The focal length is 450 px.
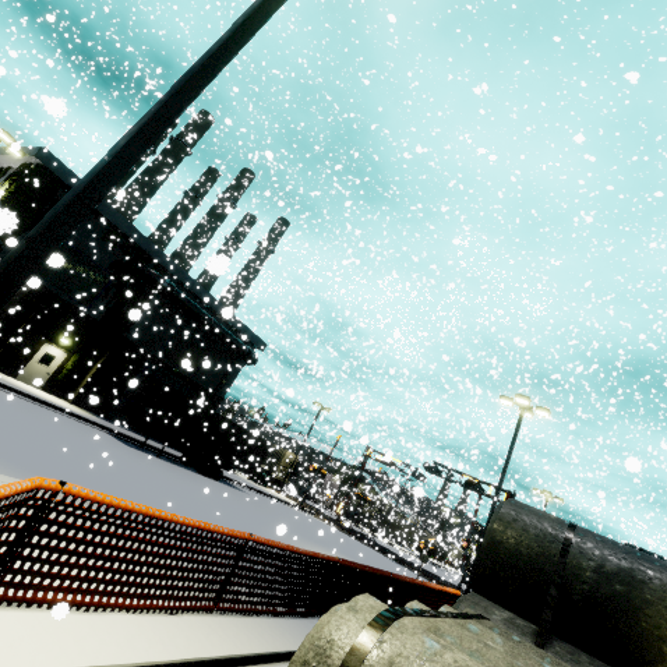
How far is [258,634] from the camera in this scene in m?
7.26

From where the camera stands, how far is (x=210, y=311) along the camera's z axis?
36590 mm

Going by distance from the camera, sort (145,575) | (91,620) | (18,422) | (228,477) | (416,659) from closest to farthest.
1. (416,659)
2. (91,620)
3. (145,575)
4. (18,422)
5. (228,477)

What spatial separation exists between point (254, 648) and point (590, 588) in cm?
506

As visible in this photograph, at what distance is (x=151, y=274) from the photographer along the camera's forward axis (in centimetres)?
3032

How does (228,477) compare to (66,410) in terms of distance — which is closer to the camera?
(66,410)

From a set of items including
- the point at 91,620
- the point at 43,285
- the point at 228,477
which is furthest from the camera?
the point at 228,477

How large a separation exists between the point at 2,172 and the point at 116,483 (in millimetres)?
23051

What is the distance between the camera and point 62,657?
4.42 meters

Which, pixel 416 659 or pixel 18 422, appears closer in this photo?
pixel 416 659

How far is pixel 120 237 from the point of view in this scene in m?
29.6

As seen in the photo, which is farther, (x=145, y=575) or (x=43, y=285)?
(x=43, y=285)

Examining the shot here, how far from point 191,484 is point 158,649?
61.6ft

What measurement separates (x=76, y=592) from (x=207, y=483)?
22.9 m

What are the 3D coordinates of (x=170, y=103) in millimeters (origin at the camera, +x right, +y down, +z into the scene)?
(-1559, -2254, 4325)

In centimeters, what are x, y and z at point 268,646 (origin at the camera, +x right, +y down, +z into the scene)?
(-86, 440, 696)

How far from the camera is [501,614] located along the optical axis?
7.01m

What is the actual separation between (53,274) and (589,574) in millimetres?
29550

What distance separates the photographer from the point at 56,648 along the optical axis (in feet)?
14.9

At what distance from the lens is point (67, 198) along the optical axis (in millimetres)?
3964

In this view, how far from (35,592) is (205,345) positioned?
108 ft

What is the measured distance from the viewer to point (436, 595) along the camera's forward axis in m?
16.6

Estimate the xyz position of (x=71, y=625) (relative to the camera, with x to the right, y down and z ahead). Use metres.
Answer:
(-2.53, 2.83, 5.01)
